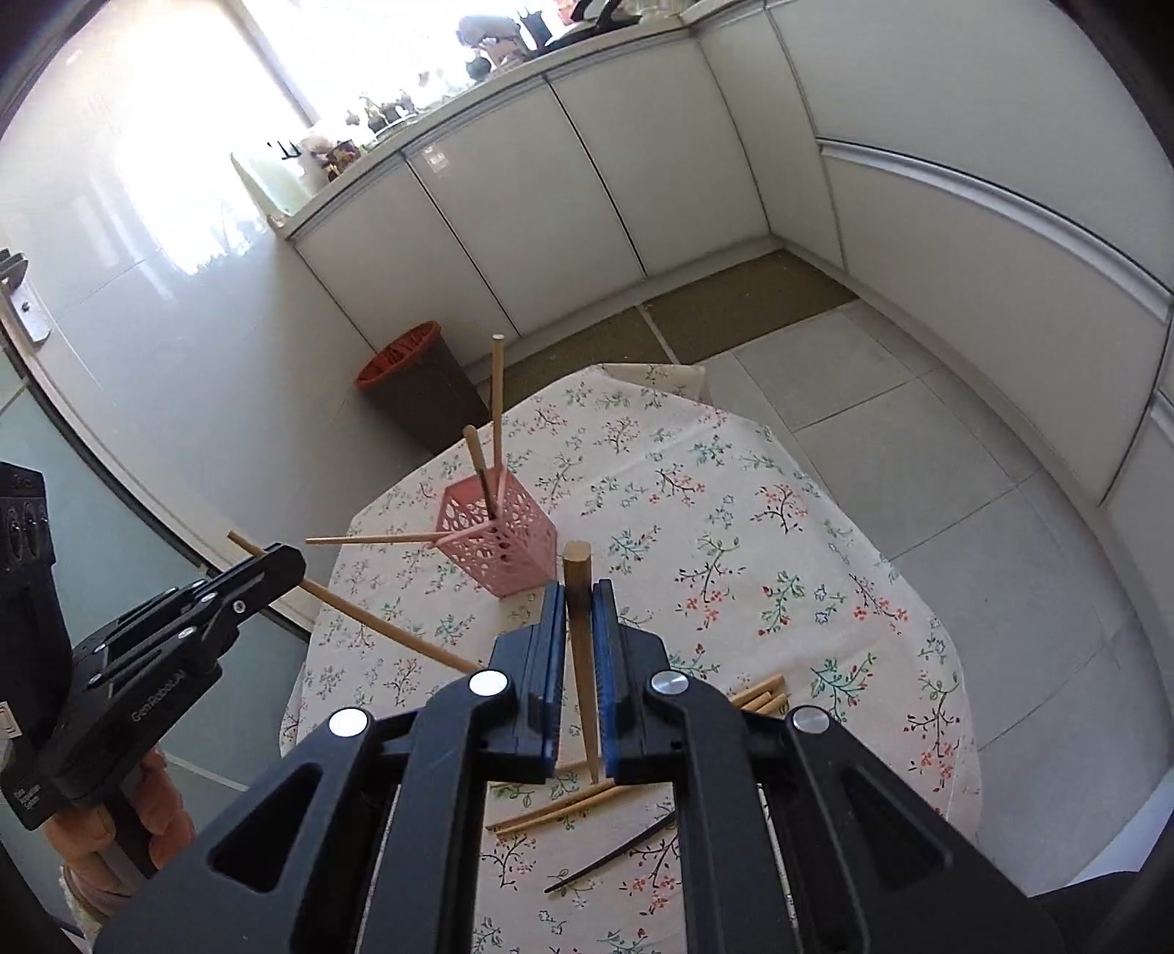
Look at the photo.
Width across the pink holder at (511, 555), please.
=> 12.6 centimeters
Find the distance between the floral cloth at (723, 551) and the camera.
=> 35.8 centimeters
